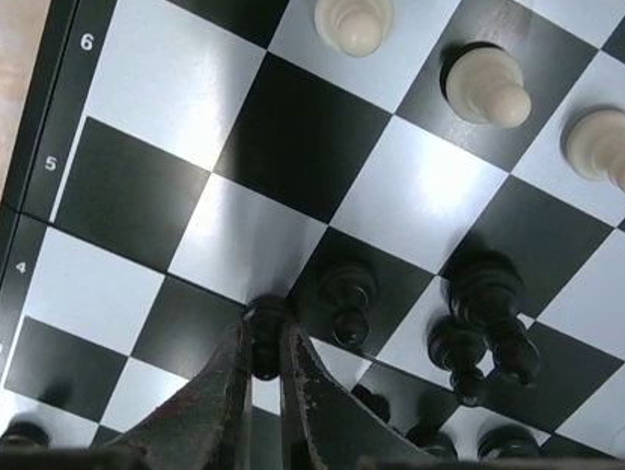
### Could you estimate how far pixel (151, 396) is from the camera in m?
0.176 meters

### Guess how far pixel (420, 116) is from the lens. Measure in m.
0.135 meters

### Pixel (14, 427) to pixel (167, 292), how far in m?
0.077 meters

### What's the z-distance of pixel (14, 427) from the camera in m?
0.182 meters

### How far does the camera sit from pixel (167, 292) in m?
0.158 meters

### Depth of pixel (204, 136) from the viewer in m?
0.137 meters

